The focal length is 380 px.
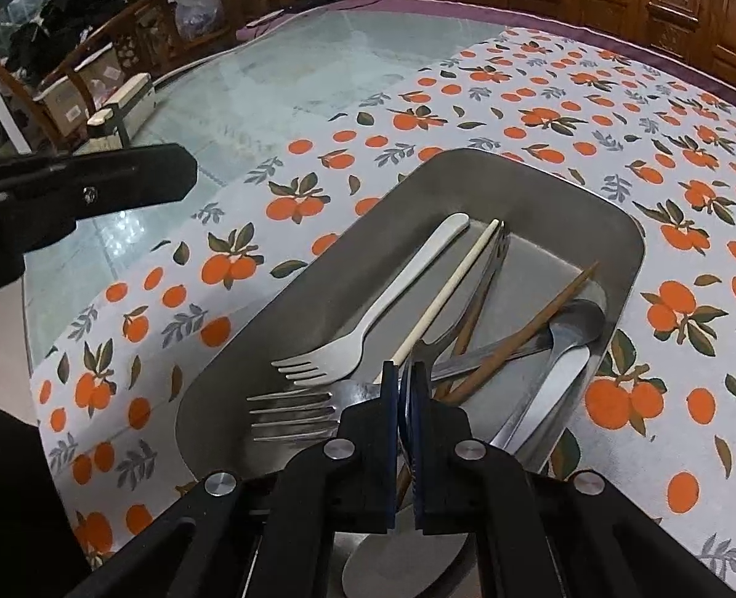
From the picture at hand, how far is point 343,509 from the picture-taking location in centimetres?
6.9

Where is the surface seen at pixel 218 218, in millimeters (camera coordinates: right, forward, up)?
(-122, 286, 63)

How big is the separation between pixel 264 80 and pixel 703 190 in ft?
1.830

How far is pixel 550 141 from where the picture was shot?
0.273 meters

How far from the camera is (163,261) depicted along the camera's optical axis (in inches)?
10.60

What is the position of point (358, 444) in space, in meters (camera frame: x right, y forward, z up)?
(-0.003, 0.087, -0.035)

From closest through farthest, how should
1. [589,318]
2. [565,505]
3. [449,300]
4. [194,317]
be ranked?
1. [565,505]
2. [589,318]
3. [449,300]
4. [194,317]

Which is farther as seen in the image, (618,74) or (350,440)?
(618,74)

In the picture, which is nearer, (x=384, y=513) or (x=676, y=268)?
(x=384, y=513)

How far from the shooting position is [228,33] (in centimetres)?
134.1

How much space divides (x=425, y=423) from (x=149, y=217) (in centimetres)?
34.4

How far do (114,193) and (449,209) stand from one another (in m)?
0.184

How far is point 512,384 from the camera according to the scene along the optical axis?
168mm

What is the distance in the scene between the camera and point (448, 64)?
0.392 m

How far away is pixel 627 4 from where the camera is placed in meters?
0.646

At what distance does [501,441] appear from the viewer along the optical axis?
0.502ft

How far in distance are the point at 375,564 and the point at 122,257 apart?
317 mm

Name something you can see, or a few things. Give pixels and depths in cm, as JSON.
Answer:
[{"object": "orange-print cloth", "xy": [714, 162], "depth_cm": 23.3}, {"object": "worktop", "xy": [313, 69], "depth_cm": 46.4}, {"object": "pale chopstick", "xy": [443, 291], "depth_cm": 19.9}, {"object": "steel tray", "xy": [621, 230], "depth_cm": 15.2}]
